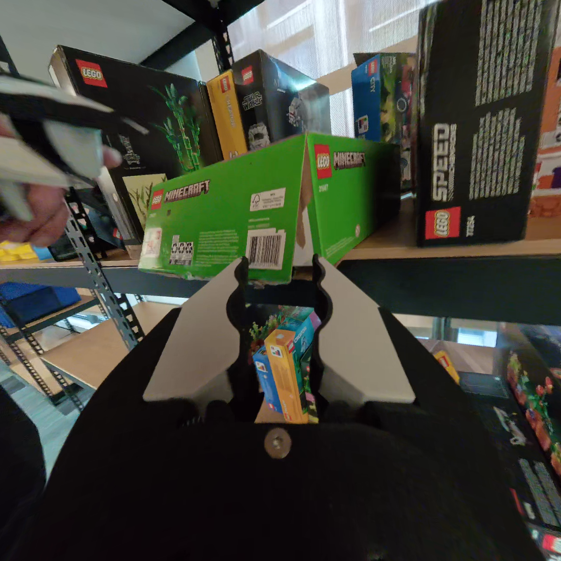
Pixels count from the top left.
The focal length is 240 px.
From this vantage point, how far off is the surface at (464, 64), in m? 0.132 metres from the camera.
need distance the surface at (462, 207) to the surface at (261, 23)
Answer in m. Roughly 0.899 metres.
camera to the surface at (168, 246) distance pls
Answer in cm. The camera is 21.5 centimetres from the surface at (168, 246).
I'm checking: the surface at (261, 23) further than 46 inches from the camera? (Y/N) N
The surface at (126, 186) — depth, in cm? Around 34.1 centimetres.
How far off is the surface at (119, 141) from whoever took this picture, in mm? 327 millimetres, roughly.
